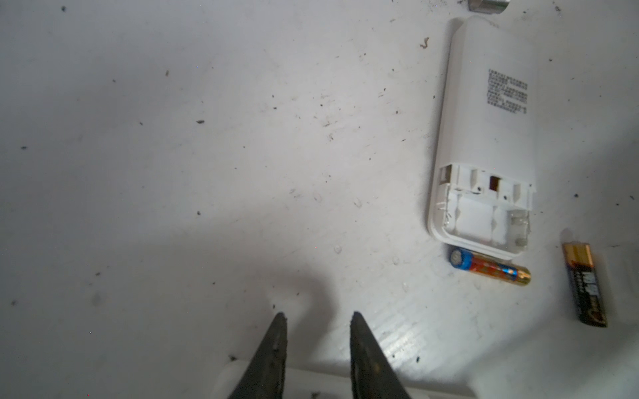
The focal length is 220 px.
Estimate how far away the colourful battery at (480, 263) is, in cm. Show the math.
Actual size ~ 4.5 cm
Edges: (449, 255), (531, 278)
Size in pixels = sqrt((531 - 449)**2 + (278 - 255)**2) = 85 px
Distance from the camera = focal length * actual size / size in pixels = 220 * 4.5 / 85 = 11.6 cm
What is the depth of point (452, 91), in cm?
12.6
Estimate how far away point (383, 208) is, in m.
0.116
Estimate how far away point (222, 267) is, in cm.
10.0
